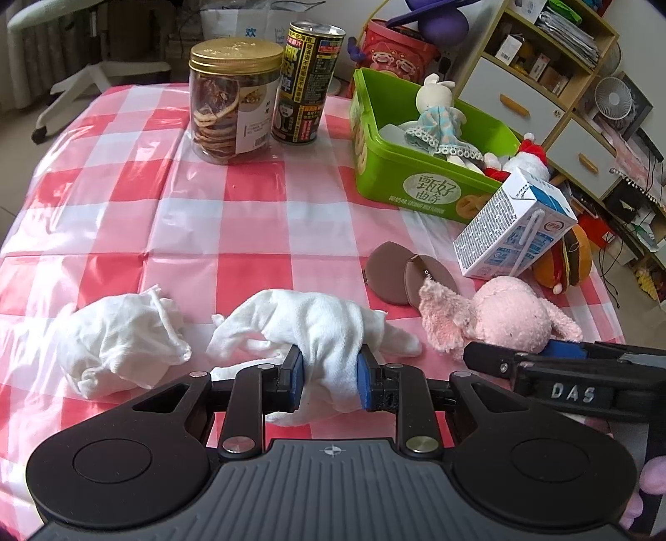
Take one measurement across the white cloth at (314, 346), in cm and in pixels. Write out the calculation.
Actual size ~ 6.7 cm
Opposite edges: (308, 423), (319, 292)
Size in the image = sqrt((319 - 308)**2 + (423 - 292)**2) = 131 px
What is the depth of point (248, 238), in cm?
23.2
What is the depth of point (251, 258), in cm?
22.3
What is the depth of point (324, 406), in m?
0.145
